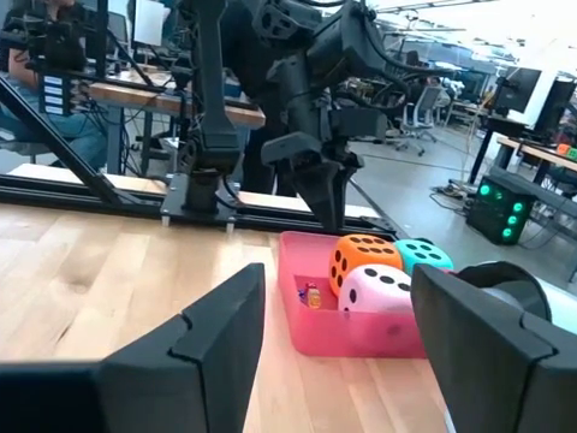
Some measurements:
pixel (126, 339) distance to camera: 40.9 cm
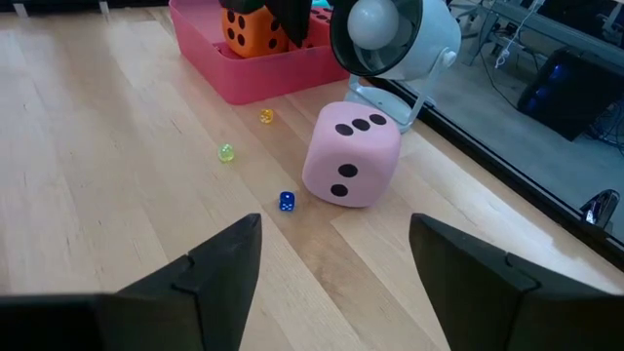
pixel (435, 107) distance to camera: 46.1 cm
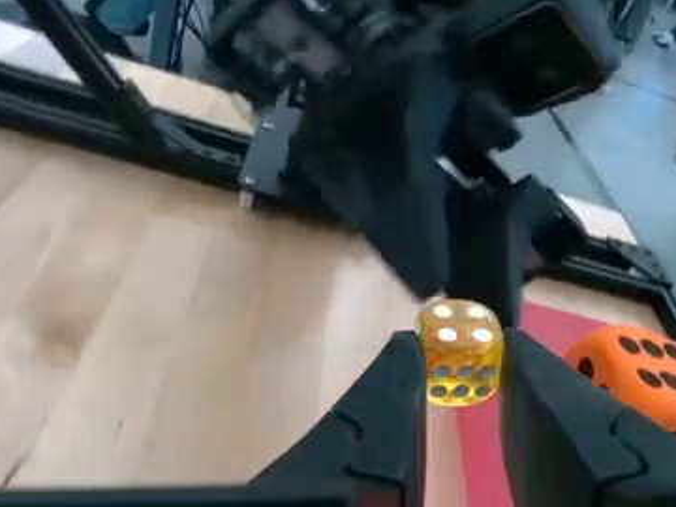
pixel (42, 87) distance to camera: 54.2 cm
